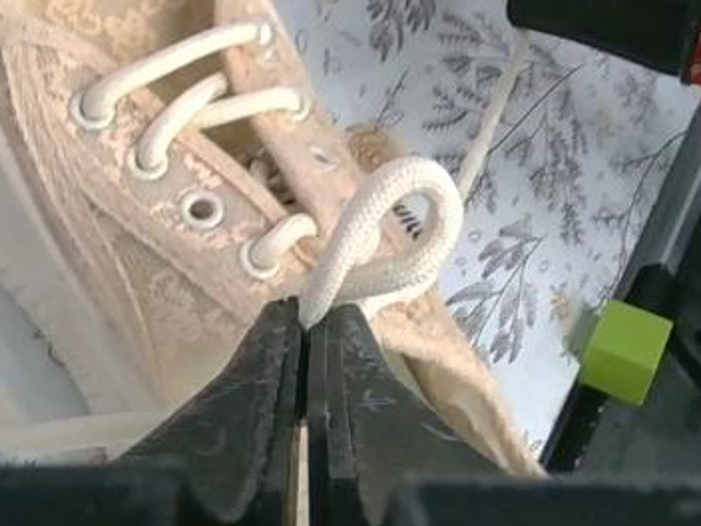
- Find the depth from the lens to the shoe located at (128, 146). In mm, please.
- around 176 mm
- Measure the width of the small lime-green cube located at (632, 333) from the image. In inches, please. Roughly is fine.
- around 1 in
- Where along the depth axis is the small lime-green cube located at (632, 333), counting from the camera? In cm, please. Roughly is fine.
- around 32 cm
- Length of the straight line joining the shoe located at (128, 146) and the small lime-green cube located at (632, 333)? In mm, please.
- around 220 mm
